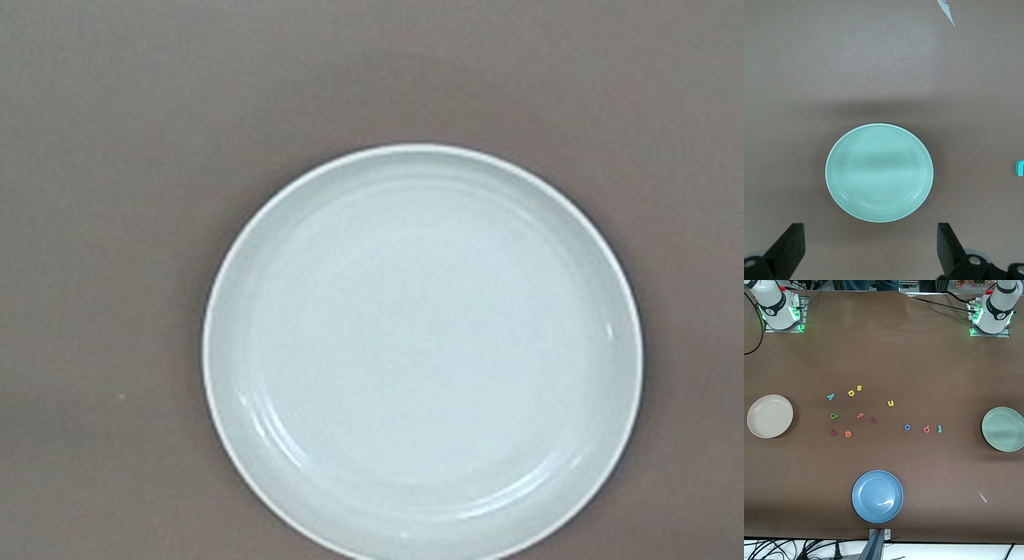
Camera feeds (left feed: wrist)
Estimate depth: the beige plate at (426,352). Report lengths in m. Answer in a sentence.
Looking through the camera, the beige plate at (426,352) is about 0.501 m away.
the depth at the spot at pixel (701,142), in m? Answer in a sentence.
The spot at pixel (701,142) sits 0.471 m from the camera.
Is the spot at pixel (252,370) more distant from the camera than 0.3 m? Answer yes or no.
Yes
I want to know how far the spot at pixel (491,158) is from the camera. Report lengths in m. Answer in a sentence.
The scene depth at the spot at pixel (491,158) is 0.461 m.
